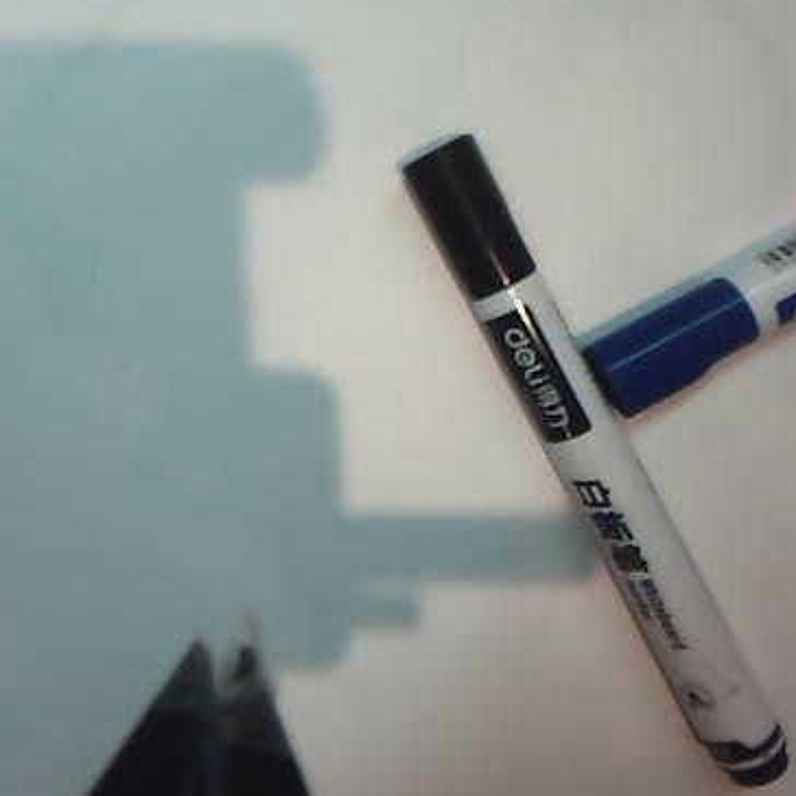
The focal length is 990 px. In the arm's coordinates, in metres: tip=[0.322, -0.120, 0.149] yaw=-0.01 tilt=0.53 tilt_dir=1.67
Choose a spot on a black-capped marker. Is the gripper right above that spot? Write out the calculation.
Black-capped marker: pixel (455, 191)
Going straight down, the gripper lands at: (306, 475)
Error right in the image ≈ 0.029 m
Error up in the image ≈ 0.059 m
Image right, in the arm's axes = (cos(yaw), sin(yaw)) = (cos(-0.01), sin(-0.01)) = (1.000, -0.010)
Image up, in the arm's axes = (-sin(yaw), cos(yaw)) = (0.010, 1.000)
Move = error right × image right + error up × image up = 0.029 × (1.000, -0.010) + 0.059 × (0.010, 1.000) = (0.030, 0.059) m
Target = tip + move = (0.322, -0.120) + (0.030, 0.059) = (0.352, -0.061) m
Distance to move = √(0.030² + 0.059²) = 0.066 m
Lined up (within 0.02 m)? 0.066 ≥ 0.02, so no
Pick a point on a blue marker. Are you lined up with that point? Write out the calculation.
Blue marker: pixel (663, 344)
Going straight down, the gripper lands at: (306, 475)
Error right in the image ≈ 0.071 m
Error up in the image ≈ 0.031 m
Image right, in the arm's axes = (cos(yaw), sin(yaw)) = (cos(-0.01), sin(-0.01)) = (1.000, -0.010)
Image up, in the arm's axes = (-sin(yaw), cos(yaw)) = (0.010, 1.000)
Move = error right × image right + error up × image up = 0.071 × (1.000, -0.010) + 0.031 × (0.010, 1.000) = (0.071, 0.030) m
Target = tip + move = (0.322, -0.120) + (0.071, 0.030) = (0.393, -0.090) m
Distance to move = √(0.071² + 0.030²) = 0.077 m
Lined up (within 0.02 m)? 0.077 ≥ 0.02, so no
